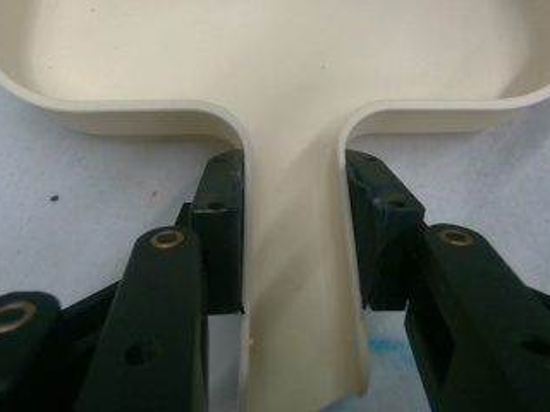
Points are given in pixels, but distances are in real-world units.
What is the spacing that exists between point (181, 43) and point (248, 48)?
0.021m

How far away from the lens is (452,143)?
0.122 metres

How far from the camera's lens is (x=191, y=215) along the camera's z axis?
7.1 centimetres

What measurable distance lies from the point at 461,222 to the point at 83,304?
10.6 cm

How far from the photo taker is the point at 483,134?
0.405 feet

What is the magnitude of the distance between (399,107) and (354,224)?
0.033 meters

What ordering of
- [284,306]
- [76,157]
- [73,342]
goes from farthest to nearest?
[76,157], [284,306], [73,342]

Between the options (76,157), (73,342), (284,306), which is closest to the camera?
(73,342)

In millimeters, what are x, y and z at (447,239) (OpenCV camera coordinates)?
(32, 6, 70)

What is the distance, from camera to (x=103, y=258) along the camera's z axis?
0.359 feet

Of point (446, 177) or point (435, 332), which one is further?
point (446, 177)

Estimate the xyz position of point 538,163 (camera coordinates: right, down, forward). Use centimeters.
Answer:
(8.6, -1.4, 12.2)

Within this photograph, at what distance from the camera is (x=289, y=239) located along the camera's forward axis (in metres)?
0.101

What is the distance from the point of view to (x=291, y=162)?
4.22 inches

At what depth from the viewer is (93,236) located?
111mm

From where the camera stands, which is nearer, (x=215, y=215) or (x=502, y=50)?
(x=215, y=215)

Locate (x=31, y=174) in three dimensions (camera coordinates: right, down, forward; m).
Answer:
(-0.076, -0.010, 0.115)

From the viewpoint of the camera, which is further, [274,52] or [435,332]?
[274,52]

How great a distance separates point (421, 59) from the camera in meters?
0.118

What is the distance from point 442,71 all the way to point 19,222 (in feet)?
0.455

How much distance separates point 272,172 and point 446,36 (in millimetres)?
74

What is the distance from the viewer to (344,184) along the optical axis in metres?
0.091

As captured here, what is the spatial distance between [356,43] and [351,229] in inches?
2.60
